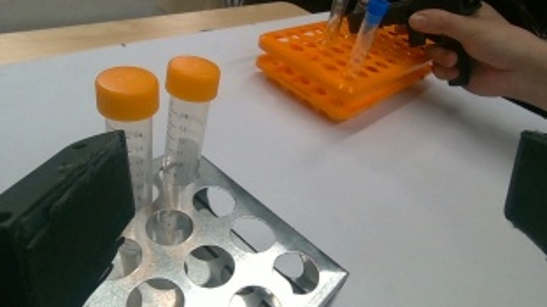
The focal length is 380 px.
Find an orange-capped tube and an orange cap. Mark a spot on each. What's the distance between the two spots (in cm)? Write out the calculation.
Orange-capped tube: at (191, 79), depth ≈ 14.5 cm
Orange cap: at (127, 88), depth ≈ 12.8 cm
Offset in the image plane ≈ 1.9 cm
Depth offset = 14.5 - 12.8 = 1.7 cm
Distance = sqrt(offset in the image plane^2 + depth offset^2) = sqrt(1.9^2 + 1.7^2) = 2.5 cm
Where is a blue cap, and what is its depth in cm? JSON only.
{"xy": [377, 4], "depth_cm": 31.1}
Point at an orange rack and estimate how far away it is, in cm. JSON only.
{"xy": [302, 64], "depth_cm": 37.5}
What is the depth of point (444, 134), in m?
0.420
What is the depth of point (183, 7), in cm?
205.9
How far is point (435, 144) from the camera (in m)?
0.399
